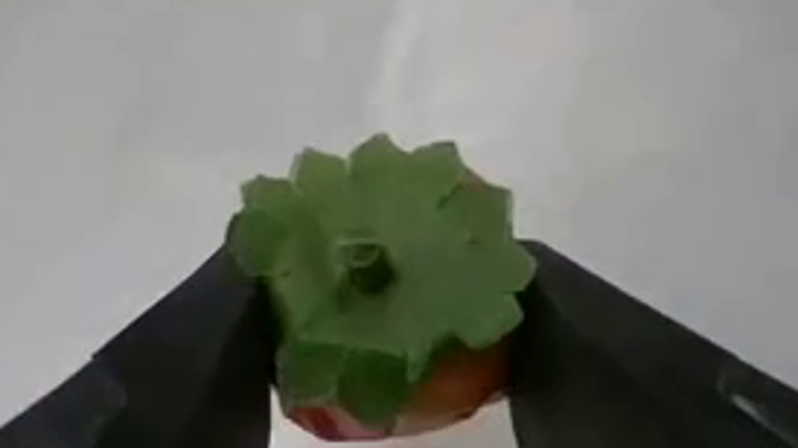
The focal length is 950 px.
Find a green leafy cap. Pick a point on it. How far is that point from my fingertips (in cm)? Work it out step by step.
Where the fingertips would meet: at (387, 290), depth ≈ 11.0 cm
Green leafy cap: at (391, 263), depth ≈ 9.4 cm
Ahead = object depth − fingertip depth = 9.4 − 11.0 = -1.6 cm
Right of the fingertips ≈ -0.1 cm
Down from the fingertips ≈ -0.5 cm
Straight-line distance = √(ahead² + right² + down²) = √((-1.6)² + (-0.1)² + (-0.5)²) = 1.7 cm
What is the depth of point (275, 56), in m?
0.222
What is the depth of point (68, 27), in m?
0.234
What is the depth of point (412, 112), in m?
0.210
